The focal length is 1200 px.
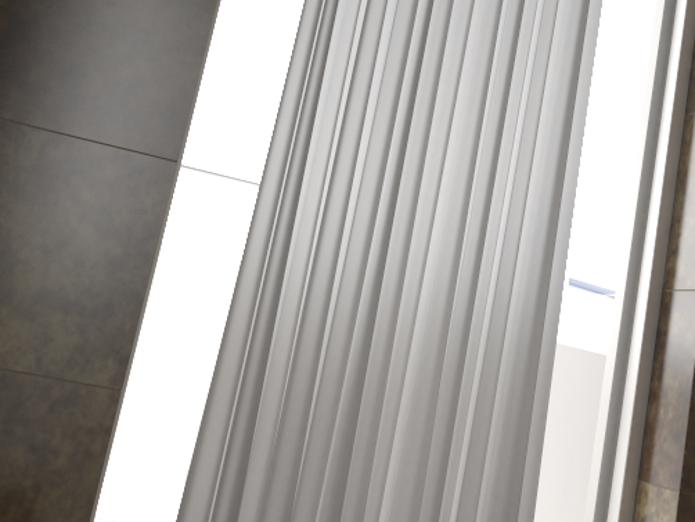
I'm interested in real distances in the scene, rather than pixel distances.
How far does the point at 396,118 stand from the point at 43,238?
602mm

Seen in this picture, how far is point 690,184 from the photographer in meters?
2.33

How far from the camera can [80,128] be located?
1.88 meters

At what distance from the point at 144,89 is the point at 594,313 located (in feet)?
3.56

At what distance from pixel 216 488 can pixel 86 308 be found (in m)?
0.34

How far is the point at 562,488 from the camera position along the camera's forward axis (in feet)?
8.15

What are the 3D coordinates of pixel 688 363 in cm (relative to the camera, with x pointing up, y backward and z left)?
(-18, -223, -63)

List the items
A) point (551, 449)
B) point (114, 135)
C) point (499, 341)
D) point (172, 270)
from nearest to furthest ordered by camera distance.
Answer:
1. point (114, 135)
2. point (499, 341)
3. point (551, 449)
4. point (172, 270)

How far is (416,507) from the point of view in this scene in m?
1.98

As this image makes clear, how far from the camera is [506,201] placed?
6.85ft

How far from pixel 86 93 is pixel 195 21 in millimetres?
212

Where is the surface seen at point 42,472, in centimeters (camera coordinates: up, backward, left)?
(-30, -186, 44)

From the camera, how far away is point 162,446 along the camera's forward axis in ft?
14.4

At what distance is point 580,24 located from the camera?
2.11m

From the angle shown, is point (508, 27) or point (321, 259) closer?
point (321, 259)

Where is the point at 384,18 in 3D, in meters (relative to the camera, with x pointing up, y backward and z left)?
(0.41, -1.99, -0.06)

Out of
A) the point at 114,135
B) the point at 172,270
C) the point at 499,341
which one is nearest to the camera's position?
the point at 114,135

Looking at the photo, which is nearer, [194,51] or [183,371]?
[194,51]

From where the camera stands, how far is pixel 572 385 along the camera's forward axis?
8.25 feet

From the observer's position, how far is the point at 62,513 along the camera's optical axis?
1869mm

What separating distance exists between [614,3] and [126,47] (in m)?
1.23

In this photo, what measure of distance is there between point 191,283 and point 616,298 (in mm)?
2292

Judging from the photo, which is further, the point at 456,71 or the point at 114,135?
the point at 456,71
